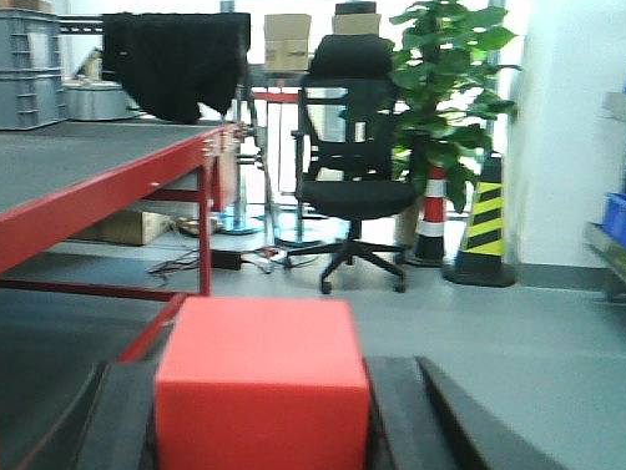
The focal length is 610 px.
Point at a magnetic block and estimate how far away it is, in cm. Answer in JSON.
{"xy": [261, 380], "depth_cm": 9.1}
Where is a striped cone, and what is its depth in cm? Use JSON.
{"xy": [476, 266], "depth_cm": 298.7}
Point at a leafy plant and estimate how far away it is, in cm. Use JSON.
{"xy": [444, 72], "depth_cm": 305.2}
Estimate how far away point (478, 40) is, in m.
3.311
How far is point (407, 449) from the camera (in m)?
0.086
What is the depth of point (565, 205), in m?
2.778
